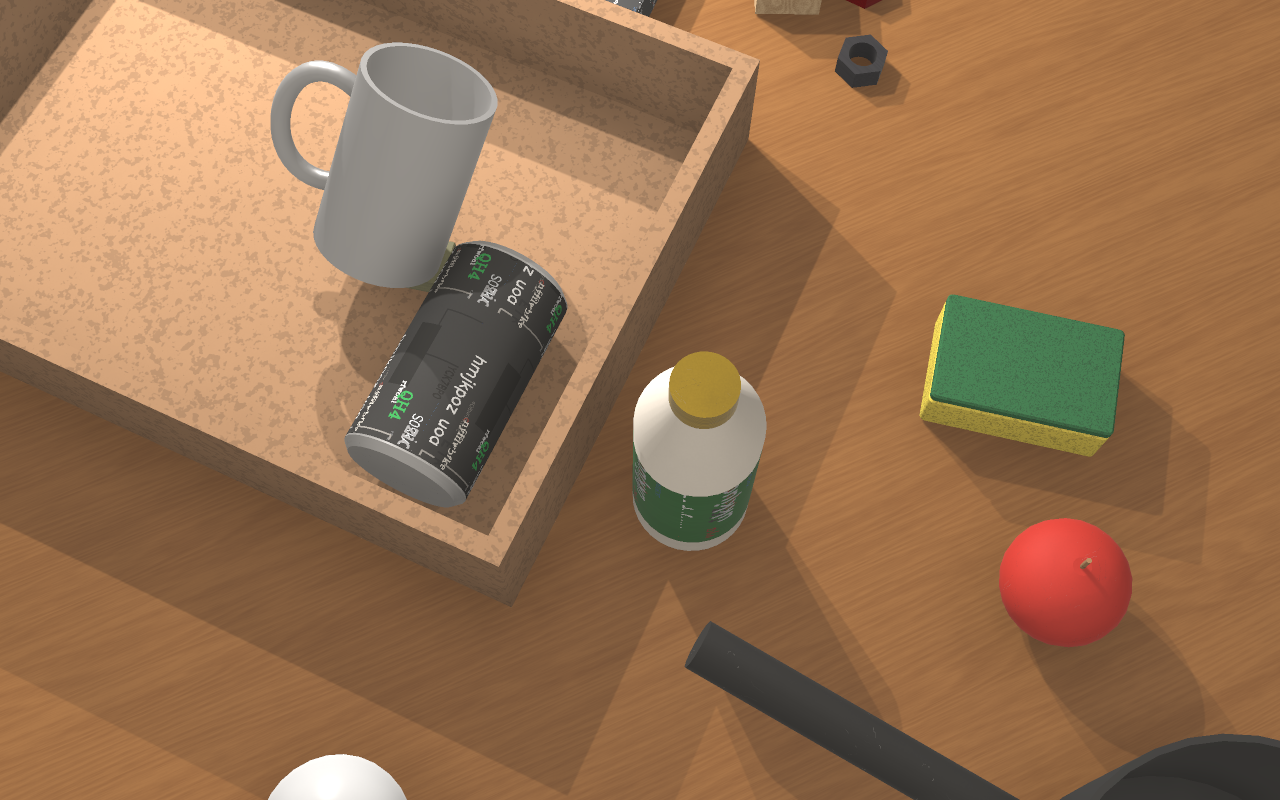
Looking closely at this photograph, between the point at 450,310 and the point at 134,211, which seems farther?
the point at 134,211

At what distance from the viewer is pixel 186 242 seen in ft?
2.508

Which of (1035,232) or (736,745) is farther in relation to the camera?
(1035,232)

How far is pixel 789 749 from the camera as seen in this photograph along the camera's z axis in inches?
26.26

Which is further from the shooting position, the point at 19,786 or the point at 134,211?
the point at 134,211

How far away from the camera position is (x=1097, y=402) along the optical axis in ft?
2.295

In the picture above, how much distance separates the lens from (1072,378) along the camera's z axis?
0.704 metres

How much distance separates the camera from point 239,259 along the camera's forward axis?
0.761m

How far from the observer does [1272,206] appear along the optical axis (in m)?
0.782

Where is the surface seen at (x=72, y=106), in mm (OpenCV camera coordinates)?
(-324, -168, 797)

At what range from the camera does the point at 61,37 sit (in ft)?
2.667

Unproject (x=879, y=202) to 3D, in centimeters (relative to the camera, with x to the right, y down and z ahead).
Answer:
(13.4, -11.1, 78.1)

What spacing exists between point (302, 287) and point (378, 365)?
6.4 cm

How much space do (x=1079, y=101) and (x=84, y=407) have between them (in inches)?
22.71

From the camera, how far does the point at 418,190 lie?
2.198 feet

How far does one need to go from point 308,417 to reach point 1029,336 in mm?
374

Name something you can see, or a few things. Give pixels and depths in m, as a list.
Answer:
- nut (866, 51): 0.812 m
- sponge (1023, 375): 0.705 m

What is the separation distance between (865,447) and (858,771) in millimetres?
165
